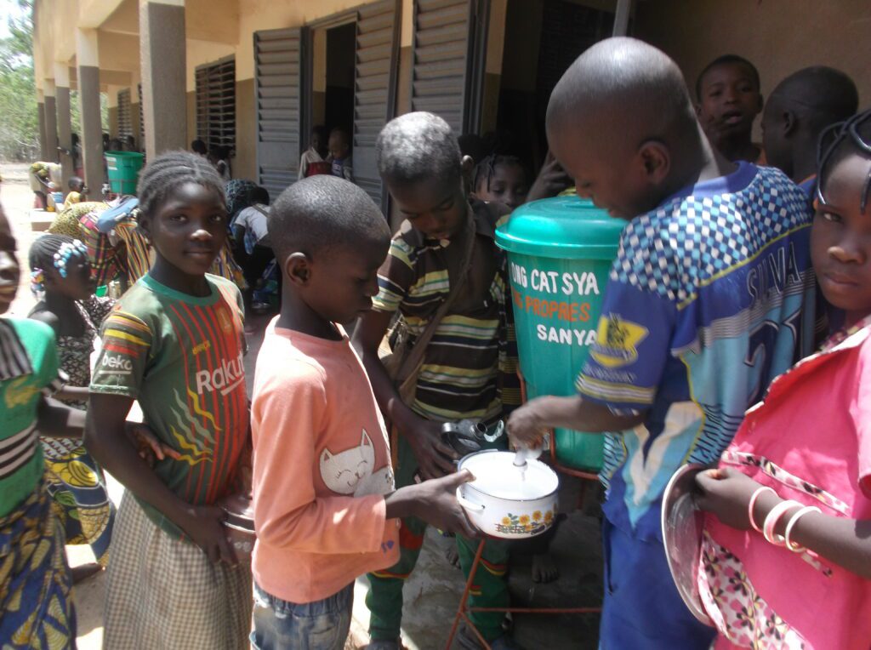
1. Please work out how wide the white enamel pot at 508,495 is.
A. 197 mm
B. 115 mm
A. 197 mm
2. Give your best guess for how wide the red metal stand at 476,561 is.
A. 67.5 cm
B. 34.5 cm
B. 34.5 cm
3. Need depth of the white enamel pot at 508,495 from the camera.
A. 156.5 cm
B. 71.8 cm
A. 156.5 cm
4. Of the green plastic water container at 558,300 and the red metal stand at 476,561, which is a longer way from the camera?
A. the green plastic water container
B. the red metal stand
B. the red metal stand
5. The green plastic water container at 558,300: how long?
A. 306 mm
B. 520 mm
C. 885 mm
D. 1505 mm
B. 520 mm
